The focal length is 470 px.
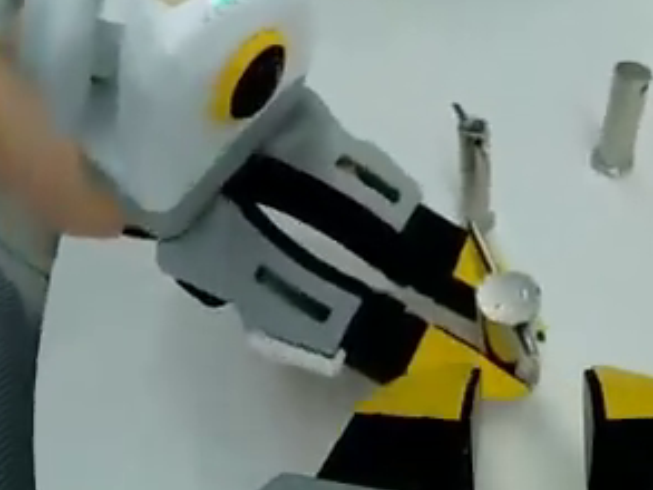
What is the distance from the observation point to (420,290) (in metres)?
0.17

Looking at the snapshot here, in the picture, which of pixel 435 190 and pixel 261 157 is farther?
pixel 435 190

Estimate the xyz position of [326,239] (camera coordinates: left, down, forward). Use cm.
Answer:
(0.0, -0.3, 24.7)

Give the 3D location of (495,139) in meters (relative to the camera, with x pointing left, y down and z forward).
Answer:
(-0.099, -0.062, 0.260)

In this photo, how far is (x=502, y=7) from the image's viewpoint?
36.1cm

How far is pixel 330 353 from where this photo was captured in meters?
0.14

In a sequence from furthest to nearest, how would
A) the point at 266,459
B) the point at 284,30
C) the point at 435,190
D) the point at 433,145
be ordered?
the point at 433,145
the point at 435,190
the point at 266,459
the point at 284,30

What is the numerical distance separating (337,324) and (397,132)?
0.566 ft

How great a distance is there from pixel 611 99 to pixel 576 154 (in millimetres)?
49

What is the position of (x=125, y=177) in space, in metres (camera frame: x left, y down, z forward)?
(0.055, -0.015, 0.118)

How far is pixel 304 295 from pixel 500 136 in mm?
176

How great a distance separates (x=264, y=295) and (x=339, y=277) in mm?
26

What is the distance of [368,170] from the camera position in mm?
169

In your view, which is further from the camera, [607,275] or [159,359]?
[159,359]

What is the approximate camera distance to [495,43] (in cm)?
32.6

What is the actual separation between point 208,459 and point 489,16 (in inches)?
15.09

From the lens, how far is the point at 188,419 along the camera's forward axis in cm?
20.5

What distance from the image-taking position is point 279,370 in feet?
0.68

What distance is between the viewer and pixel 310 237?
0.25 metres

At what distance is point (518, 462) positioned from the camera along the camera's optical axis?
0.512ft

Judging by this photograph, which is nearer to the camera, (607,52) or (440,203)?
(440,203)

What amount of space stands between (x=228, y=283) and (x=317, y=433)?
8.1 cm

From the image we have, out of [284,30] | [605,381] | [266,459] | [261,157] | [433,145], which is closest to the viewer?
[605,381]
